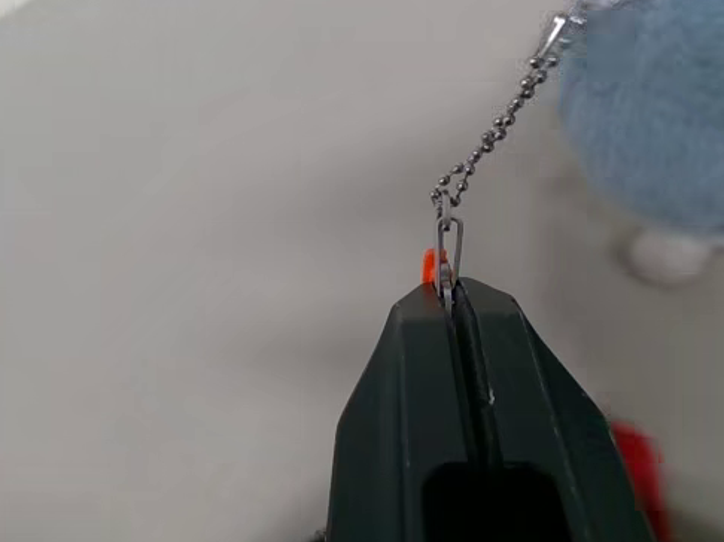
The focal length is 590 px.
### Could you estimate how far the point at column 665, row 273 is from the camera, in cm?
10.8 cm

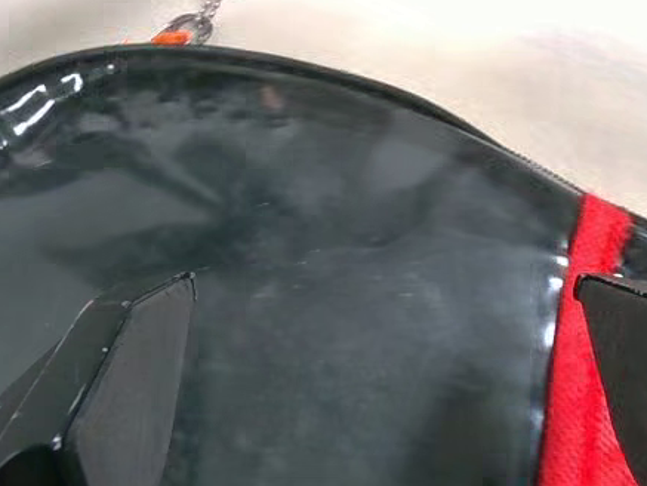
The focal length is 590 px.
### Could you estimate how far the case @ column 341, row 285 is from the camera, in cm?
13.2 cm

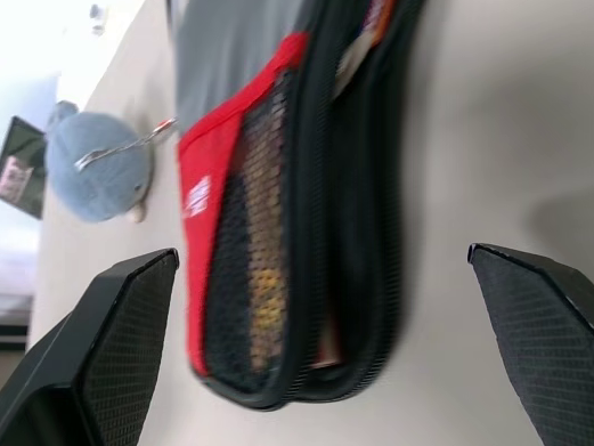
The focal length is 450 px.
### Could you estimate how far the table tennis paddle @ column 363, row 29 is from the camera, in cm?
14.9 cm

